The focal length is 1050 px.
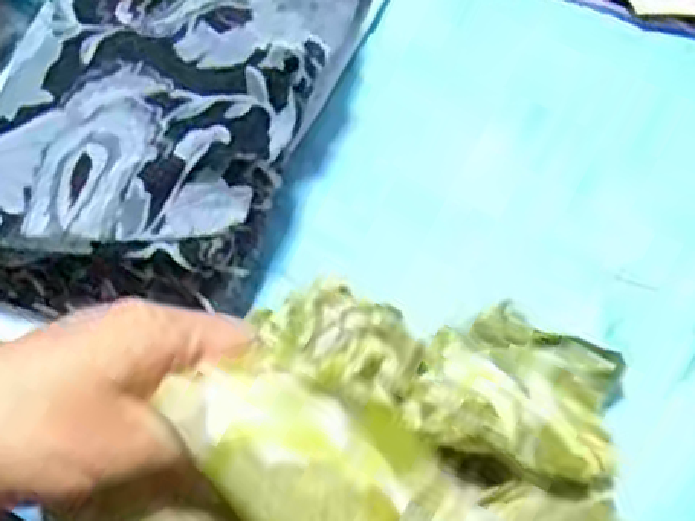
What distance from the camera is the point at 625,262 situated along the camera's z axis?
61.9cm

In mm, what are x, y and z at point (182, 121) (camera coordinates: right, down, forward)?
(-81, -68, 516)

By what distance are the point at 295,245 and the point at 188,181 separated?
105 millimetres

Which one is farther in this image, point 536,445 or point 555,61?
point 555,61

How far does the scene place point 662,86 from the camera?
2.231ft

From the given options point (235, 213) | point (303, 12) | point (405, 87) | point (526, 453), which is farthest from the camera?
point (405, 87)

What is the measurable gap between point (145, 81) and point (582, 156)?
10.54 inches

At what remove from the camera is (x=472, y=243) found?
61.5cm

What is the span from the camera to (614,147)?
655 mm

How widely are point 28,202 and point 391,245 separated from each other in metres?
0.209

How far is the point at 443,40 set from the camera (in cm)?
67.6

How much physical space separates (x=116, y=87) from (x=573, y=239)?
0.272 meters

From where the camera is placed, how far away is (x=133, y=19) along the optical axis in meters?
0.574

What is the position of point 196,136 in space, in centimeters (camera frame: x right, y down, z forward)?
(-7.3, -6.0, 50.8)

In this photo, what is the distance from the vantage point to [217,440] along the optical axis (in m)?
0.322

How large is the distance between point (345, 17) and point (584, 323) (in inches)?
8.46

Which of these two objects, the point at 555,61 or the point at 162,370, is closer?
the point at 162,370

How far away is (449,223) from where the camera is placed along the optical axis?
620mm

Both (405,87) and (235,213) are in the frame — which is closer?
(235,213)

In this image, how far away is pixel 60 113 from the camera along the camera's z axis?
52.6cm

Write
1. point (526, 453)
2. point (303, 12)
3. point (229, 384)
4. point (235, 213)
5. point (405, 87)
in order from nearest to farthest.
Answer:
point (229, 384), point (526, 453), point (235, 213), point (303, 12), point (405, 87)

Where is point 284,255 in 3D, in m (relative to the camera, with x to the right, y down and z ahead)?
(-0.035, -0.002, 0.588)

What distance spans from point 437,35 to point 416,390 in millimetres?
295
